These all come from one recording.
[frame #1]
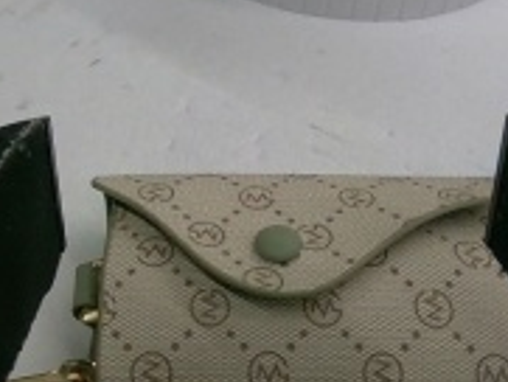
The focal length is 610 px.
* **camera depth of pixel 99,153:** 19 centimetres
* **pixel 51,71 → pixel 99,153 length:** 5 centimetres
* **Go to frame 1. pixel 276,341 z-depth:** 13 centimetres
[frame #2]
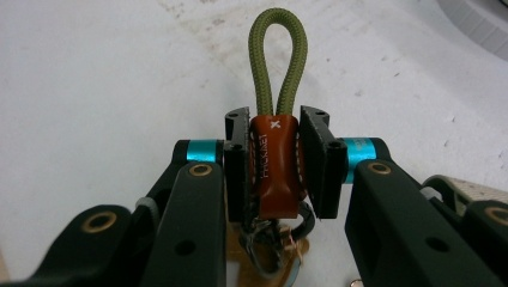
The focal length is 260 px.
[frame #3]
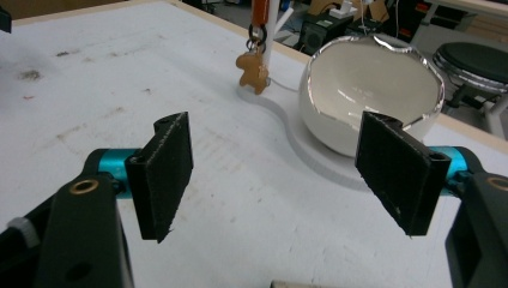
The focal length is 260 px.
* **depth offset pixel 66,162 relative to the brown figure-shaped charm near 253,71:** -7 centimetres
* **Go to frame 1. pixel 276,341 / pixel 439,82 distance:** 14 centimetres
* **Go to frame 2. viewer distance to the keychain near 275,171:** 10 centimetres
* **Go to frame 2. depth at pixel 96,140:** 14 centimetres
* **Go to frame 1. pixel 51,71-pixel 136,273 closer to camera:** pixel 136,273
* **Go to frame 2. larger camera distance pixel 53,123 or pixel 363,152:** pixel 53,123
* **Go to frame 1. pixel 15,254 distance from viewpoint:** 9 centimetres
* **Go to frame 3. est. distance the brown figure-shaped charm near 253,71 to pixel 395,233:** 23 centimetres
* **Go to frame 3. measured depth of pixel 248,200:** 25 centimetres
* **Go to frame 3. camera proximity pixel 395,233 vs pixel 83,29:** pixel 395,233
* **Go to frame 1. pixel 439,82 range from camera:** 23 centimetres
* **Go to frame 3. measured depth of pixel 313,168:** 28 centimetres
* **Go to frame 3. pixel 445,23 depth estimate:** 156 centimetres
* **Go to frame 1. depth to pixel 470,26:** 26 centimetres
